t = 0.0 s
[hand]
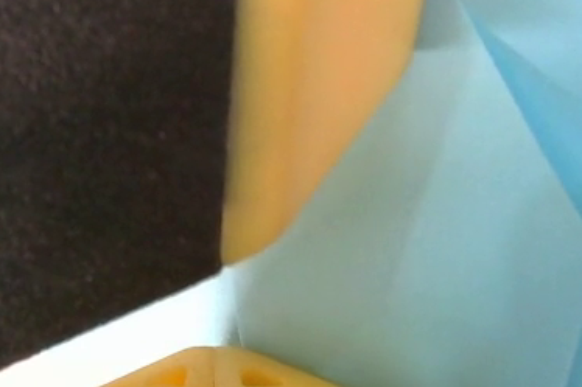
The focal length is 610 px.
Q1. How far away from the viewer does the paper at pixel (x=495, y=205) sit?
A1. Roughly 7.1 centimetres from the viewpoint.

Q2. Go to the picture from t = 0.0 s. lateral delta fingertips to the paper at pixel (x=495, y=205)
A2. Something like 3.2 centimetres right.

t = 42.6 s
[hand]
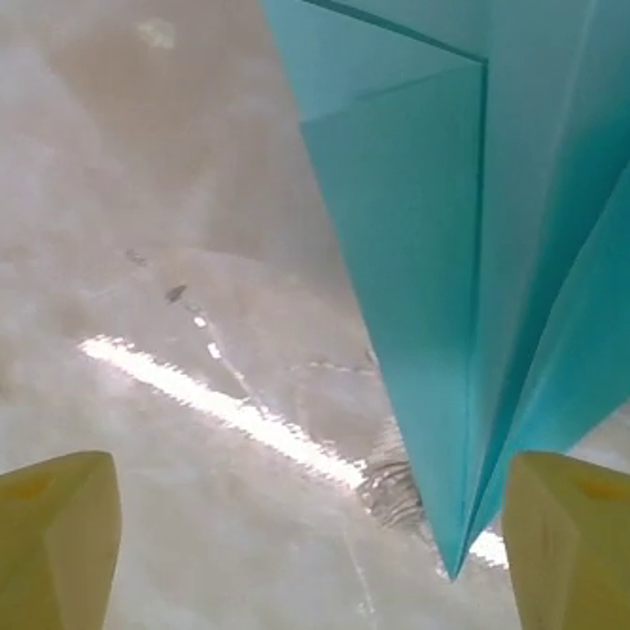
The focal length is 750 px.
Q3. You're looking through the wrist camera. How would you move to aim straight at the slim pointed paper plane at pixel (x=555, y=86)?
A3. 4.7 centimetres right and 3.1 centimetres up to line up with the slim pointed paper plane at pixel (x=555, y=86).

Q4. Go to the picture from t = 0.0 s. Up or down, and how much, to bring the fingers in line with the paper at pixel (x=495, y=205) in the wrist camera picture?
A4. 3.5 centimetres up relative to the gripper axis.

